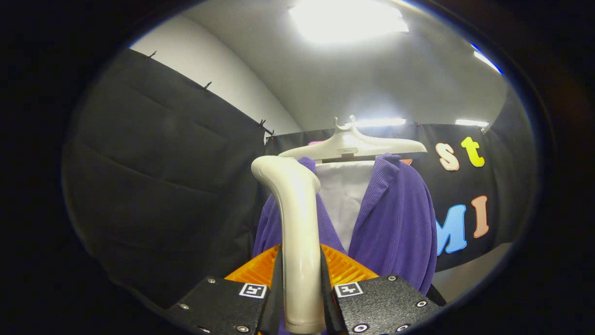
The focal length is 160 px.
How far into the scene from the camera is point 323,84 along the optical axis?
207.1 centimetres

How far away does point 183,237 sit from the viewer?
48.8 cm

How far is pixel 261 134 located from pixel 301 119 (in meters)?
2.007

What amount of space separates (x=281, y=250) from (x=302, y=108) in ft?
9.534

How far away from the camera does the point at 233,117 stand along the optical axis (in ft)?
3.192

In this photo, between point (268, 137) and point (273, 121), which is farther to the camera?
point (273, 121)

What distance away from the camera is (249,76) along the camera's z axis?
174.9 centimetres

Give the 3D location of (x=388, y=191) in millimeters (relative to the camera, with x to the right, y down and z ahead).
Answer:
(152, 45, 233)

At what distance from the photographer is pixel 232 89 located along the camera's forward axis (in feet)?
4.805

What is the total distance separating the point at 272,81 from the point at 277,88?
163 mm

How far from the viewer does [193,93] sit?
671 mm

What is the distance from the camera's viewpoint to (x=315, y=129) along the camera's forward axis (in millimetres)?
3296

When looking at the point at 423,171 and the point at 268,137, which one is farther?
the point at 268,137

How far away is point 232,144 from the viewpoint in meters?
0.917

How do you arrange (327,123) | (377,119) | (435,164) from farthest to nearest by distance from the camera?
(327,123)
(377,119)
(435,164)

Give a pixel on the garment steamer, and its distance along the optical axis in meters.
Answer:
(295, 228), 0.114 meters

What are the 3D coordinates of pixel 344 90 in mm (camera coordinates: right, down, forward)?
(715, -1373, 2125)

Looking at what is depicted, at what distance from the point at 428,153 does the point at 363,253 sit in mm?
911

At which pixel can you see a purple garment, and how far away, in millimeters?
(397,223), 201 millimeters

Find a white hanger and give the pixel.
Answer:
(354, 145)
